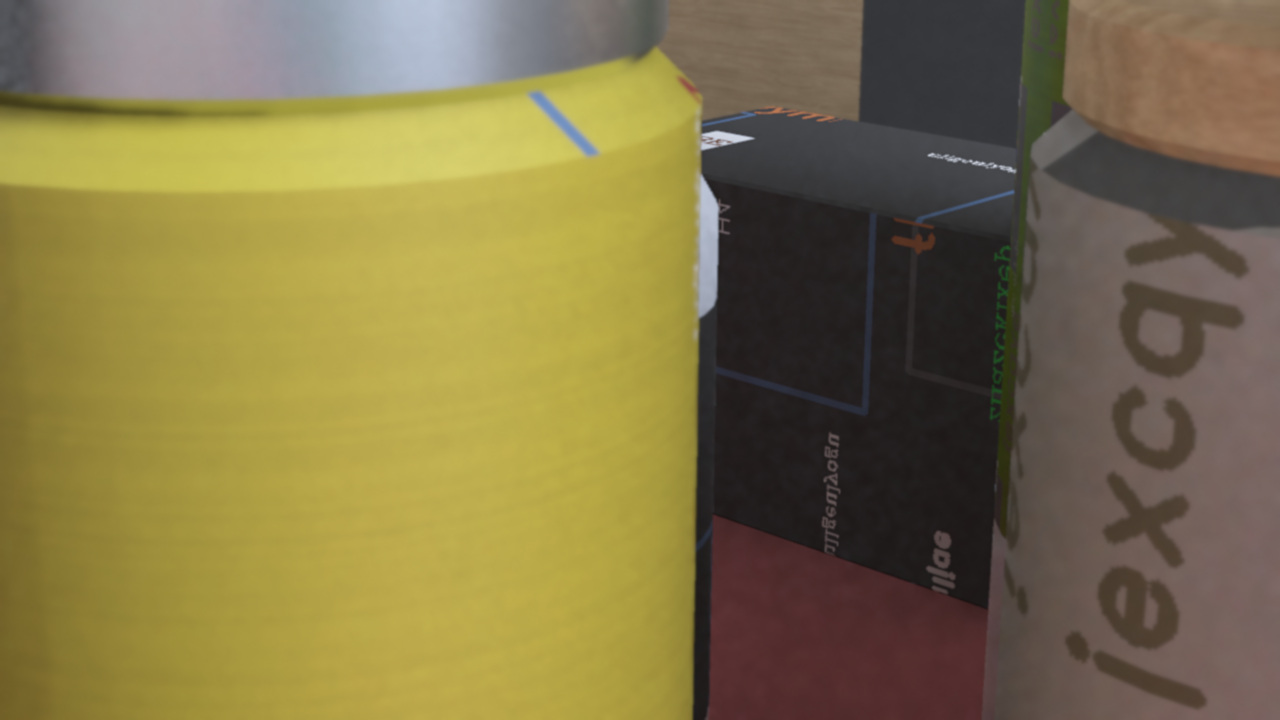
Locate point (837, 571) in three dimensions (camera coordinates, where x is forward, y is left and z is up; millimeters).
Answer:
(427, -40, -43)

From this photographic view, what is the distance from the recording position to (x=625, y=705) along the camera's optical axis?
20.8 cm

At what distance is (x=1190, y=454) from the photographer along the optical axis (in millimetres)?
220

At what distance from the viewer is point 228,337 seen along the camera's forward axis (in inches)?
6.92

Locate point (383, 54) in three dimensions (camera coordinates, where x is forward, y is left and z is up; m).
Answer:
(0.175, 0.021, 0.026)

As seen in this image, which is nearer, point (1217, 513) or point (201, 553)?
point (201, 553)

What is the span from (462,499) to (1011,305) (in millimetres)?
166

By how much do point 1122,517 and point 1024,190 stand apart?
0.104m

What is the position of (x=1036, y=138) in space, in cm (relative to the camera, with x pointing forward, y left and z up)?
(31.7, -6.0, 3.3)

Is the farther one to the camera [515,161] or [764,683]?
[764,683]

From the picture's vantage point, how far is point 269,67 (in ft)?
0.567

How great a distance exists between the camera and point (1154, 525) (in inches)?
8.86

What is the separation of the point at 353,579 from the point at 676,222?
47 millimetres

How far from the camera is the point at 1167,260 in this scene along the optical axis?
217 millimetres

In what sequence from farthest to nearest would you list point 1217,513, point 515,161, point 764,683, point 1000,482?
1. point 764,683
2. point 1000,482
3. point 1217,513
4. point 515,161

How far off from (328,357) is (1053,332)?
9.3 cm

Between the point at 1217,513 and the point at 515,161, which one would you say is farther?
the point at 1217,513

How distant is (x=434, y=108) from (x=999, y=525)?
0.610 ft

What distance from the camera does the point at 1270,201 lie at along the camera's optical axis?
21.1 centimetres

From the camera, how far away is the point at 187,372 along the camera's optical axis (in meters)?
0.177

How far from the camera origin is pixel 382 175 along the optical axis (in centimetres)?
17.5

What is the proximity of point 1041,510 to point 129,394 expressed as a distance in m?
0.112

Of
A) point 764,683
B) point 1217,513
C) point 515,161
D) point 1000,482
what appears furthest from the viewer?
point 764,683
